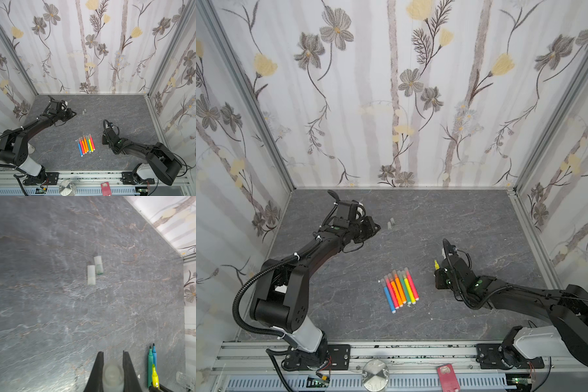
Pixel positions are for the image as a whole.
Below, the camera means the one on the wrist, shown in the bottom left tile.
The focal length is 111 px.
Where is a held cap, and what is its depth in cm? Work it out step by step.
Location: (112, 374)
Opposite edges: (102, 378), (123, 378)
Apparent size = 123 - 102 = 21 px
Physical size: about 1.2 cm
Depth = focal length * physical size / apparent size = 111 * 1.2 / 21 = 6.3 cm
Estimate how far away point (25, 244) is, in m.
0.160
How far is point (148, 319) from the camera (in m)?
0.367
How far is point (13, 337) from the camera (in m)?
0.146
